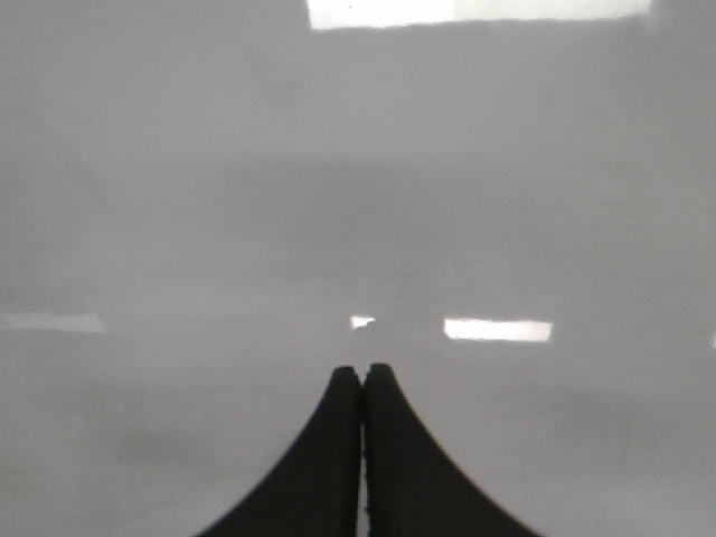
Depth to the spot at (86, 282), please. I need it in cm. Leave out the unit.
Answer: 19.0
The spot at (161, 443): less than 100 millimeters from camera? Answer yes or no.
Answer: No.
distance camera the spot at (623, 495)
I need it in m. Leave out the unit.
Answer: 0.172
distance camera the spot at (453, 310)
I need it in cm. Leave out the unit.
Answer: 17.8
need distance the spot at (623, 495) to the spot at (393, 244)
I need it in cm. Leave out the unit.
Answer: 10.6
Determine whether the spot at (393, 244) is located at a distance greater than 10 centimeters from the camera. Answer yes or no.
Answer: Yes.
